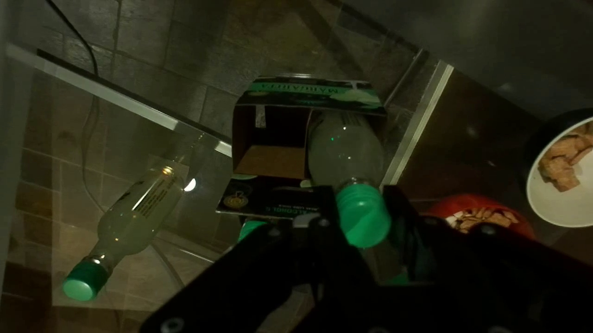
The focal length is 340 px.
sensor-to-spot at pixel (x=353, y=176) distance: 181 mm
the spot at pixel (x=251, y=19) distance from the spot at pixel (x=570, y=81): 879 mm
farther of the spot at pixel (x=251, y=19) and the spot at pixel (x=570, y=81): the spot at pixel (x=251, y=19)
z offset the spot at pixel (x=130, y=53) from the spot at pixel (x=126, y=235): 799 mm
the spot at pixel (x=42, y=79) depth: 373 mm
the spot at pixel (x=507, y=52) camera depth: 337 mm
